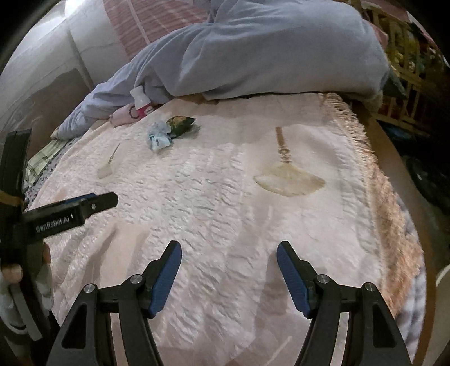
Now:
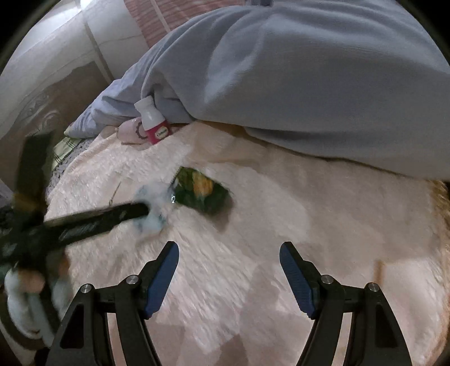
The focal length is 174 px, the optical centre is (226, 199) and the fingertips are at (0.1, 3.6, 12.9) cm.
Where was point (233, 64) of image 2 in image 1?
[193, 58]
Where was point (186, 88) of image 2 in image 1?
[168, 77]
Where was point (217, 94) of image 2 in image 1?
[186, 74]
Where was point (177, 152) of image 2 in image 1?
[161, 117]
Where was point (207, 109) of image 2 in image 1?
[180, 86]
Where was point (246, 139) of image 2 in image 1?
[205, 103]
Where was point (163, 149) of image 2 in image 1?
[152, 117]
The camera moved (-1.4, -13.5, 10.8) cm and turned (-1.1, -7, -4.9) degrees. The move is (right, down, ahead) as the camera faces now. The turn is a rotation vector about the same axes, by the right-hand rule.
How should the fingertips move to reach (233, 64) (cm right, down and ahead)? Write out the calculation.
In image 1: (193, 58)
Lens distortion: too large to triangulate
Depth ≈ 11.7 cm
Right of the camera ≈ 0.6 cm
Down from the camera ≈ -11.7 cm
From the fingertips = (right, down, depth) - fingertips = (0.6, -11.7, 11.7) - (0.1, 3.6, 12.9) = (0.5, -15.3, -1.2) cm
Between the fingers? no
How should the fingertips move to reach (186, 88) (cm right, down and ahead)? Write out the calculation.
In image 1: (168, 77)
Lens distortion: too large to triangulate
Depth ≈ 19.0 cm
Right of the camera ≈ -5.1 cm
Down from the camera ≈ -14.5 cm
From the fingertips = (right, down, depth) - fingertips = (-5.1, -14.5, 19.0) - (0.1, 3.6, 12.9) = (-5.2, -18.1, 6.1) cm
Between the fingers? no
